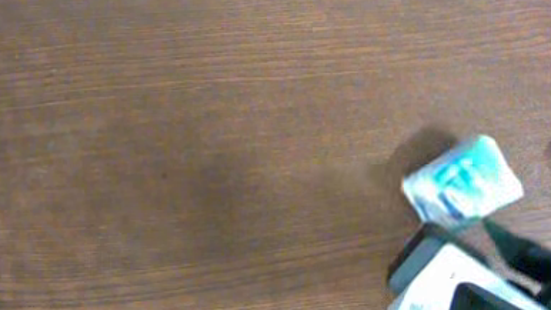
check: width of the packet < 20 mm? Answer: No.
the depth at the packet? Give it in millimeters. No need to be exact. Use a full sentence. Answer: In this image, the depth of the packet is roughly 346 mm.
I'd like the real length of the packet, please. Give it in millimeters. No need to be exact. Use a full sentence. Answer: The actual length of the packet is close to 77 mm.
